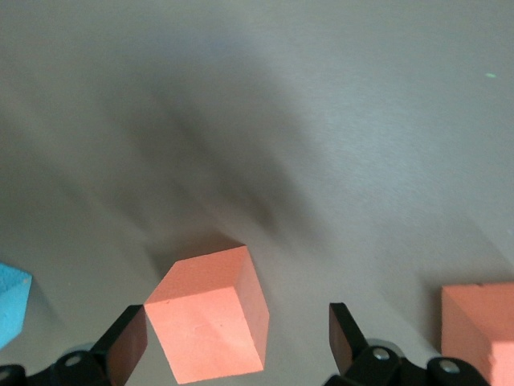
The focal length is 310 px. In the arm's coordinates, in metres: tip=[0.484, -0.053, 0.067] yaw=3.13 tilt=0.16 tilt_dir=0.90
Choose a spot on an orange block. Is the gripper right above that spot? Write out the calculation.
Orange block: pixel (207, 313)
Spot straight below the gripper: (245, 277)
Offset right in the image ~ -0.020 m
Offset up in the image ~ -0.013 m
Image right, in the arm's axes = (cos(yaw), sin(yaw)) = (cos(3.13), sin(3.13)) = (-1.000, 0.012)
Image up, in the arm's axes = (-sin(yaw), cos(yaw)) = (-0.012, -1.000)
Move = offset right * image right + offset up * image up = -0.020 * (-1.000, 0.012) + (-0.013) * (-0.012, -1.000) = (0.020, 0.013) m
New position = tip + move = (0.484, -0.053) + (0.020, 0.013) = (0.504, -0.040) m
Length of the move = sqrt(0.020**2 + 0.013**2) = 0.024 m
Lined up (within 0.02 m)? 0.024 >= 0.02, so no
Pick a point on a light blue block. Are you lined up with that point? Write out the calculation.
Light blue block: pixel (14, 281)
Spot straight below the gripper: (245, 277)
Offset right in the image ~ -0.194 m
Offset up in the image ~ -0.027 m
Image right, in the arm's axes = (cos(yaw), sin(yaw)) = (cos(3.13), sin(3.13)) = (-1.000, 0.012)
Image up, in the arm's axes = (-sin(yaw), cos(yaw)) = (-0.012, -1.000)
Move = offset right * image right + offset up * image up = -0.194 * (-1.000, 0.012) + (-0.027) * (-0.012, -1.000) = (0.194, 0.025) m
New position = tip + move = (0.484, -0.053) + (0.194, 0.025) = (0.678, -0.028) m
Length of the move = sqrt(0.194**2 + 0.025**2) = 0.196 m
Lined up (within 0.02 m)? 0.196 >= 0.02, so no
